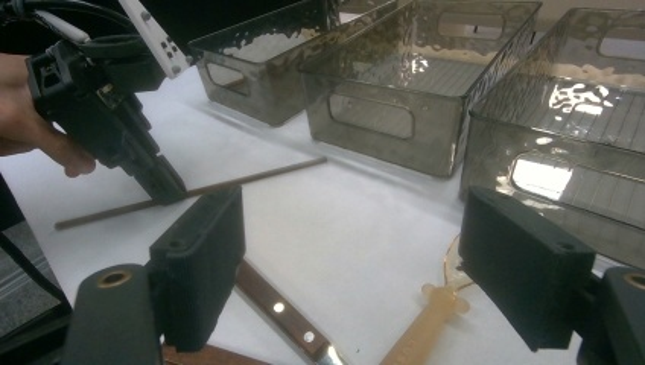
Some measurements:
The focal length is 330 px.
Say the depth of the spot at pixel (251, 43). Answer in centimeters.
48.5 centimeters.
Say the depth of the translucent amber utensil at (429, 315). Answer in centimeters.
18.4 centimeters.
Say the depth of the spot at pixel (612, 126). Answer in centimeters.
30.9 centimeters.
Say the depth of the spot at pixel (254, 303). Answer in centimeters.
21.6 centimeters.
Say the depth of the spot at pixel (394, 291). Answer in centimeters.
21.1 centimeters.
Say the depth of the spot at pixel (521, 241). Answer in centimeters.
7.6 centimeters.
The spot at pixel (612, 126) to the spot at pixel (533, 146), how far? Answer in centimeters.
19.2 centimeters.
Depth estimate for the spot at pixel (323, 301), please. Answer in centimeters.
21.2 centimeters.
